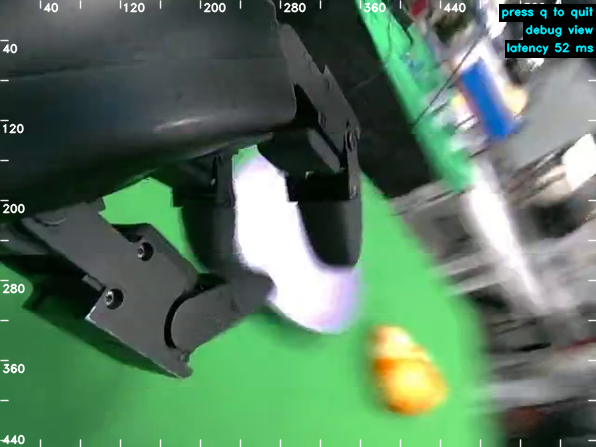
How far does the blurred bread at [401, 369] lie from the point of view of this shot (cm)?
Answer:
39.6
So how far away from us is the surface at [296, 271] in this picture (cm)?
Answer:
37.6
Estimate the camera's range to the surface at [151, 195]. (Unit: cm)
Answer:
28.8
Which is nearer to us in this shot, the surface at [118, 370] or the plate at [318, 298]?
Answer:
surface at [118, 370]
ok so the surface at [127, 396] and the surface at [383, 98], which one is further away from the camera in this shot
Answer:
surface at [383, 98]
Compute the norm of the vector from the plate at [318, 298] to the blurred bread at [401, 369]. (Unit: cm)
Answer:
12.3
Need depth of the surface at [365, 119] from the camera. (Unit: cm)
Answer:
100.7
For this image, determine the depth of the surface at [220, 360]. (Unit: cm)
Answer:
26.9
